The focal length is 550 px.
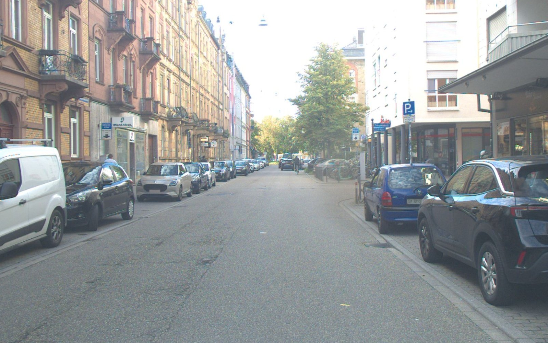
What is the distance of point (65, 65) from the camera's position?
74.1 ft

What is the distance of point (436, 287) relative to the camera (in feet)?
22.1

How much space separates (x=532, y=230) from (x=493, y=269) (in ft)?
2.32

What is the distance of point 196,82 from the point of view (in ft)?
181

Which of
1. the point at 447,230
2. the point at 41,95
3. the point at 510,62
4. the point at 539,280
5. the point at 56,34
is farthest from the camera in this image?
the point at 56,34

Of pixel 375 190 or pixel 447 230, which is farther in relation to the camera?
pixel 375 190

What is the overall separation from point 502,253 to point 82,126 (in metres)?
21.8

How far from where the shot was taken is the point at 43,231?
9.72m

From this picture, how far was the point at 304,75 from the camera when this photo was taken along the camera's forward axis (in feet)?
182

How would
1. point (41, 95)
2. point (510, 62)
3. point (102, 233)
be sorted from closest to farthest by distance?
point (102, 233)
point (510, 62)
point (41, 95)

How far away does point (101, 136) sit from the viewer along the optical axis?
25.6 meters

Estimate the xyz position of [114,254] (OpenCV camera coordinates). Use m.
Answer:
(-2.61, 1.30, 9.11)

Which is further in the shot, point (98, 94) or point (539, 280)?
point (98, 94)

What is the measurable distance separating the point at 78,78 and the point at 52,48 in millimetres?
2313

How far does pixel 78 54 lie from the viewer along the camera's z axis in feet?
79.9

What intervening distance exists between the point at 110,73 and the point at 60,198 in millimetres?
19039

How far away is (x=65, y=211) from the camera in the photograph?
10558 millimetres

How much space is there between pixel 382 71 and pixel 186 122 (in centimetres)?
1563

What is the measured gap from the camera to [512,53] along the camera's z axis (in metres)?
13.0

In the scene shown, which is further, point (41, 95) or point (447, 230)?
point (41, 95)

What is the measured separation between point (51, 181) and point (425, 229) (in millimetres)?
6638

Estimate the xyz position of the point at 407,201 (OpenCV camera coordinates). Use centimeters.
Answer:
(272, 59, 1131)

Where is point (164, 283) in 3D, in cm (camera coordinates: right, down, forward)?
(-138, 133, 700)
